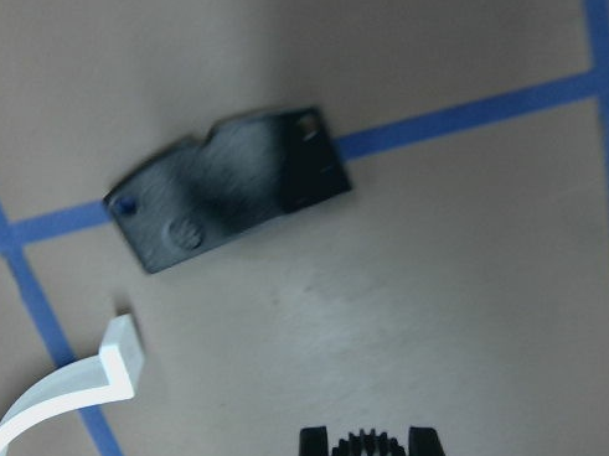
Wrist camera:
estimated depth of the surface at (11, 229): 22.9 centimetres.
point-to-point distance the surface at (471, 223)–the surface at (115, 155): 14.1 centimetres.
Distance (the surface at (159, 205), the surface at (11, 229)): 6.2 centimetres.
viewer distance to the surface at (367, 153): 22.1 centimetres.
